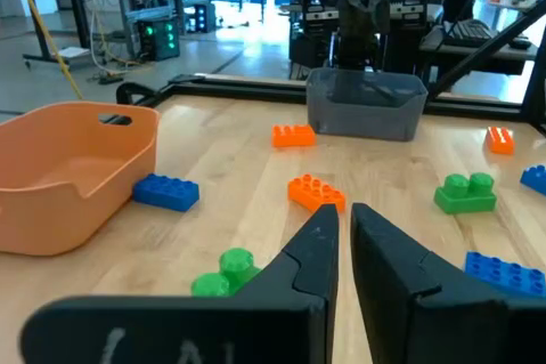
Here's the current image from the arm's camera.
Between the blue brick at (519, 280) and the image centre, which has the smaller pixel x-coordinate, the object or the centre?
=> the centre
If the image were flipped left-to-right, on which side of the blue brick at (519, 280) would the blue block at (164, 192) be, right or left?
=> right
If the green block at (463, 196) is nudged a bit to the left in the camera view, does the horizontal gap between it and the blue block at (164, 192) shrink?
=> yes
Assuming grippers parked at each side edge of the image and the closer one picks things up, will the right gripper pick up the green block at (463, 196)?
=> yes
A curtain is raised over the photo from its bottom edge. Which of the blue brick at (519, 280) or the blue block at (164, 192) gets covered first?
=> the blue brick
